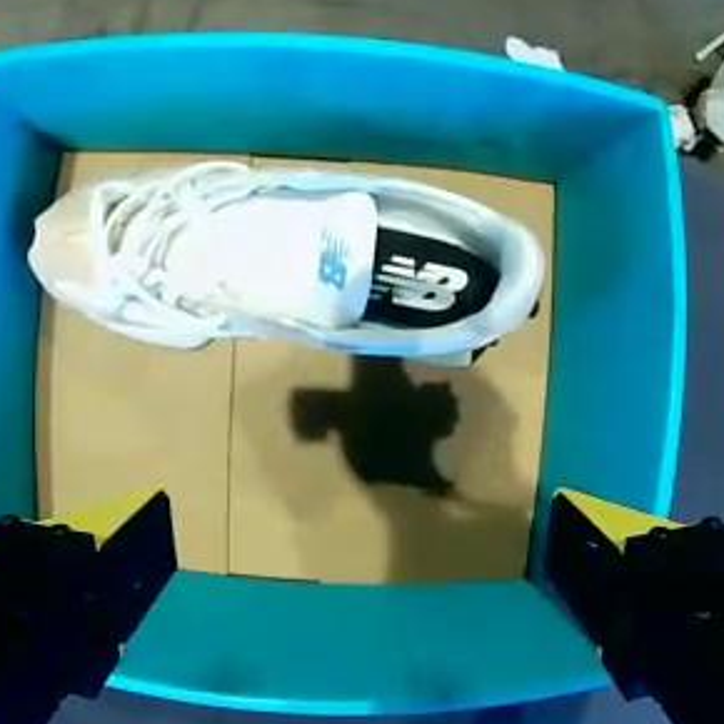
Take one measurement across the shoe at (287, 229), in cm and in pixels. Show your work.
Actual size ~ 7.8 cm
Edge pixels: (281, 337), (291, 170)
Size in pixels = sqrt((291 - 281)**2 + (337 - 170)**2) = 167 px
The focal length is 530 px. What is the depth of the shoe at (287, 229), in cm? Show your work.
Distance = focal length * actual size / size in pixels = 530 * 7.8 / 167 = 24.8 cm
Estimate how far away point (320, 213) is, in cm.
24.1
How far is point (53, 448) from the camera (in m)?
0.311
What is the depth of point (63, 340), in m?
0.316
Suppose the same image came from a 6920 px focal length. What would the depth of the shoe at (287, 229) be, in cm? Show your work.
Distance = focal length * actual size / size in pixels = 6920 * 7.8 / 167 = 323.2 cm
